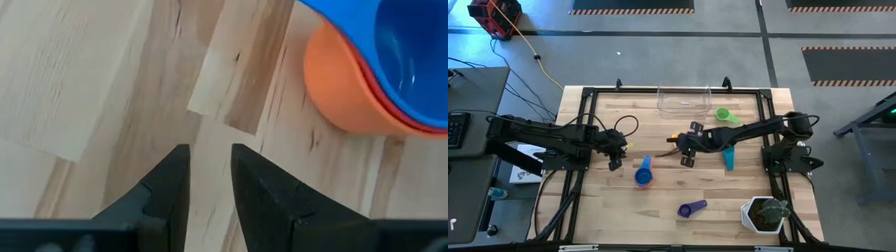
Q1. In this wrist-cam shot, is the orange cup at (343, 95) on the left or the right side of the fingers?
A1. right

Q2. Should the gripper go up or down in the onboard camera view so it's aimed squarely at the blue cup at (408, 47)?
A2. up

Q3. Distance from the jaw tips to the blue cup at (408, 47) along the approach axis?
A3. 8.8 centimetres

